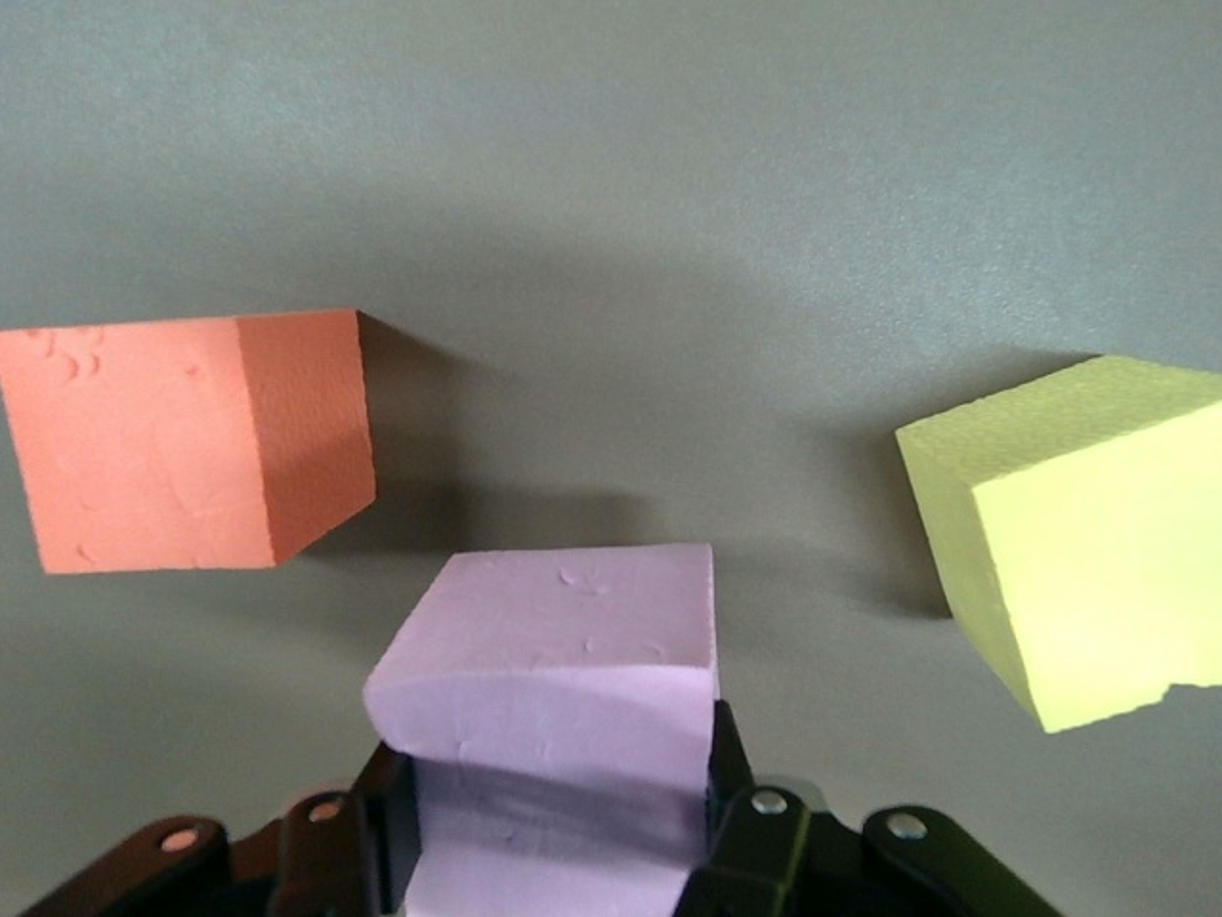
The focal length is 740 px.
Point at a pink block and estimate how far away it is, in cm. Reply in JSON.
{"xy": [197, 440], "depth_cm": 16.7}
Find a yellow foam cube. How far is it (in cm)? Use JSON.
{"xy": [1066, 488], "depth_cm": 15.0}
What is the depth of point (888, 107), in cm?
18.8
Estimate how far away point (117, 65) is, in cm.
20.5
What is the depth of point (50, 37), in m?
0.205
